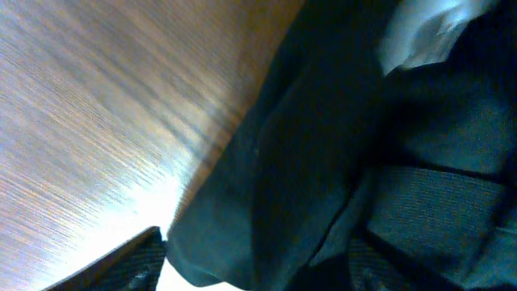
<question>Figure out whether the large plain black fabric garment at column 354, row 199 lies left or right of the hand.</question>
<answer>right</answer>
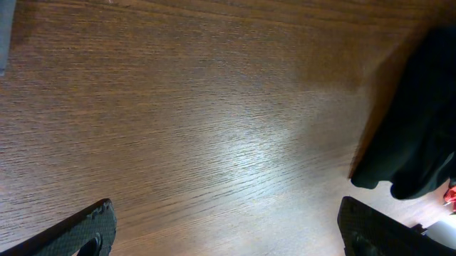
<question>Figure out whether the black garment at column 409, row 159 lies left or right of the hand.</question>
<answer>right</answer>
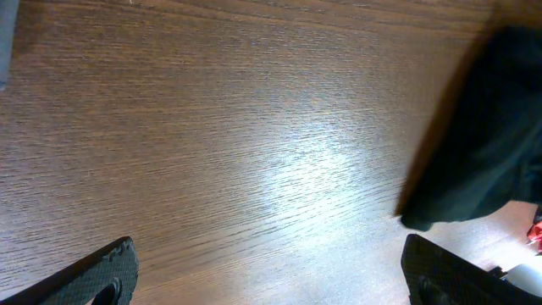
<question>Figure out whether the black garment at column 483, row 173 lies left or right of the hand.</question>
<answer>right</answer>
